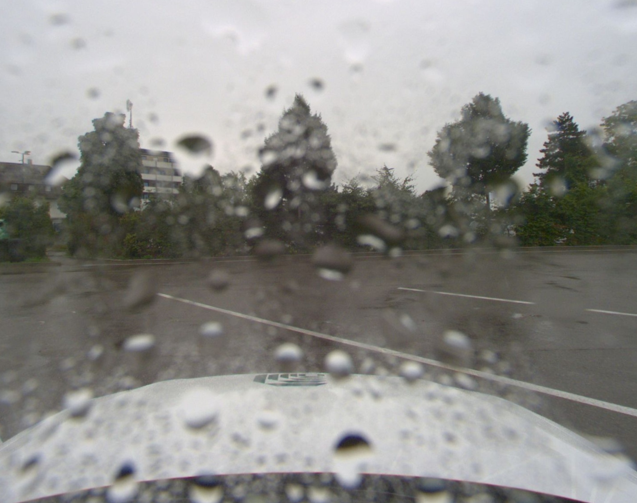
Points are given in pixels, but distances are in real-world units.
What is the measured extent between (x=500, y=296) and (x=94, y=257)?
17.8 metres

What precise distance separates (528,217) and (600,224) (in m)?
2.71

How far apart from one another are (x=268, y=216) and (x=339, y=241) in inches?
120

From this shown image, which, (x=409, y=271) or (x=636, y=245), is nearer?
(x=409, y=271)

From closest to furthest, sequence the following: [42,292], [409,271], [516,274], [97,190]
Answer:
[42,292] → [516,274] → [409,271] → [97,190]

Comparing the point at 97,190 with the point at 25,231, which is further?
the point at 97,190

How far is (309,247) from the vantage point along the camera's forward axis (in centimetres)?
1790

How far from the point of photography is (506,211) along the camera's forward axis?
18575mm

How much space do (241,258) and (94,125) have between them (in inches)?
417

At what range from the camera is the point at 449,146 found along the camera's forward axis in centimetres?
1815

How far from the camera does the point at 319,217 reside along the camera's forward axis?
58.1 feet

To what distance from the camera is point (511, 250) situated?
52.3ft

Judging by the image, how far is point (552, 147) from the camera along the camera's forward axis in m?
52.2

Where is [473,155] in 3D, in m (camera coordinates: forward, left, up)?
(17.05, -5.93, 3.72)

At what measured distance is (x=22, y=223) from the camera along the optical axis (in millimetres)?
16091

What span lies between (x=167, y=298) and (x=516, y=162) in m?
14.8

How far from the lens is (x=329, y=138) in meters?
17.4

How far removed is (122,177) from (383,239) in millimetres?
12301

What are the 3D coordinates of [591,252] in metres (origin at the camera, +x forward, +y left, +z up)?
(14.80, -8.71, 0.03)

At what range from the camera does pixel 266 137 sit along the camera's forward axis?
689 inches

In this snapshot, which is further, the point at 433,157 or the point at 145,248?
the point at 433,157

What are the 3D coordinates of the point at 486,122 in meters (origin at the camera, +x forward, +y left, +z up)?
(17.67, -6.71, 5.17)

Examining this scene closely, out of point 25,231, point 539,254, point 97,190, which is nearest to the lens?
point 539,254
